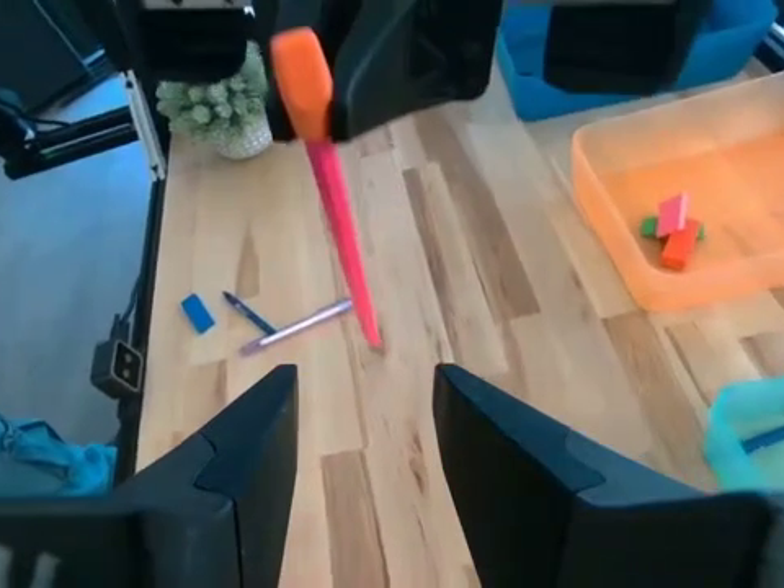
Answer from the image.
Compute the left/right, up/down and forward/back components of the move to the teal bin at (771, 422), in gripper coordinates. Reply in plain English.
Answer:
The gripper should go 32.1 cm right, 16.8 cm down and 23.4 cm forward.
